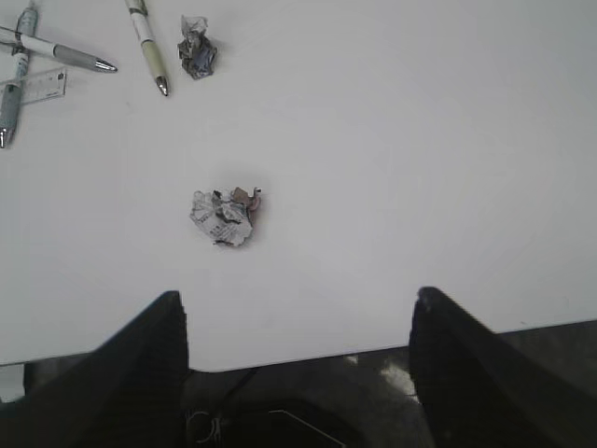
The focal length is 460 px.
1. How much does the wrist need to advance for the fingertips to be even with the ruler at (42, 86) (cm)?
Roughly 30 cm
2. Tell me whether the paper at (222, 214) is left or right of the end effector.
Left
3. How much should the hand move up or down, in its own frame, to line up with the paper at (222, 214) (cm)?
Down by 6 cm
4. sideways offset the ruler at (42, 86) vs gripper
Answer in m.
Left by 0.21 m
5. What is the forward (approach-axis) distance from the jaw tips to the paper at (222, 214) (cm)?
Roughly 18 cm
